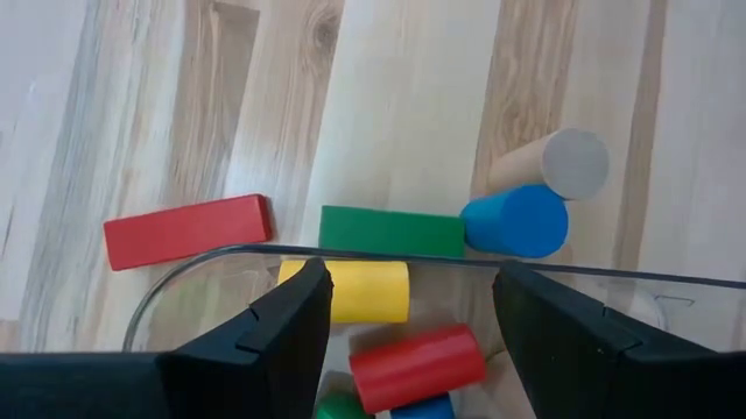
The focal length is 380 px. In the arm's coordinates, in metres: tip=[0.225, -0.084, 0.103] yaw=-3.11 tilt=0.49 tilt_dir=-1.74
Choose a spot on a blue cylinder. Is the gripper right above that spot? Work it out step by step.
Blue cylinder: pixel (515, 221)
Going straight down, the gripper lands at: (384, 273)
Gap right in the image ~ 0.049 m
Gap up in the image ~ 0.020 m
Image right, in the arm's axes = (cos(yaw), sin(yaw)) = (cos(-3.11), sin(-3.11)) = (-1.000, -0.032)
Image up, in the arm's axes = (-sin(yaw), cos(yaw)) = (0.032, -1.000)
Move = gap right * image right + gap up * image up = 0.049 * (-1.000, -0.032) + 0.020 * (0.032, -1.000) = (-0.048, -0.022) m
Goal = tip + move = (0.225, -0.084) + (-0.048, -0.022) = (0.177, -0.106) m
Distance to move = sqrt((-0.048)**2 + (-0.022)**2) = 0.053 m
Lined up (within 0.02 m)? 0.053 >= 0.02, so no
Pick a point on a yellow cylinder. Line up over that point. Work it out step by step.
Yellow cylinder: pixel (354, 290)
Going straight down, the gripper lands at: (384, 273)
Gap right in the image ~ -0.013 m
Gap up in the image ~ -0.008 m
Image right, in the arm's axes = (cos(yaw), sin(yaw)) = (cos(-3.11), sin(-3.11)) = (-1.000, -0.032)
Image up, in the arm's axes = (-sin(yaw), cos(yaw)) = (0.032, -1.000)
Move = gap right * image right + gap up * image up = -0.013 * (-1.000, -0.032) + (-0.008) * (0.032, -1.000) = (0.013, 0.008) m
Goal = tip + move = (0.225, -0.084) + (0.013, 0.008) = (0.238, -0.076) m
Distance to move = sqrt(0.013**2 + 0.008**2) = 0.015 m
Already lined up (within 0.02 m)? 0.015 < 0.02, so yes
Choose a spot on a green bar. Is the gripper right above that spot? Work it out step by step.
Green bar: pixel (391, 231)
Going straight down, the gripper lands at: (384, 273)
Gap right in the image ~ 0.006 m
Gap up in the image ~ 0.021 m
Image right, in the arm's axes = (cos(yaw), sin(yaw)) = (cos(-3.11), sin(-3.11)) = (-1.000, -0.032)
Image up, in the arm's axes = (-sin(yaw), cos(yaw)) = (0.032, -1.000)
Move = gap right * image right + gap up * image up = 0.006 * (-1.000, -0.032) + 0.021 * (0.032, -1.000) = (-0.005, -0.021) m
Goal = tip + move = (0.225, -0.084) + (-0.005, -0.021) = (0.220, -0.105) m
Distance to move = sqrt((-0.005)**2 + (-0.021)**2) = 0.022 m
Lined up (within 0.02 m)? 0.022 >= 0.02, so no
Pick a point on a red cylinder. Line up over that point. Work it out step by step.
Red cylinder: pixel (416, 363)
Going straight down, the gripper lands at: (384, 273)
Gap right in the image ~ 0.016 m
Gap up in the image ~ -0.042 m
Image right, in the arm's axes = (cos(yaw), sin(yaw)) = (cos(-3.11), sin(-3.11)) = (-1.000, -0.032)
Image up, in the arm's axes = (-sin(yaw), cos(yaw)) = (0.032, -1.000)
Move = gap right * image right + gap up * image up = 0.016 * (-1.000, -0.032) + (-0.042) * (0.032, -1.000) = (-0.017, 0.041) m
Goal = tip + move = (0.225, -0.084) + (-0.017, 0.041) = (0.208, -0.043) m
Distance to move = sqrt((-0.017)**2 + 0.041**2) = 0.044 m
Already lined up (within 0.02 m)? 0.044 >= 0.02, so no
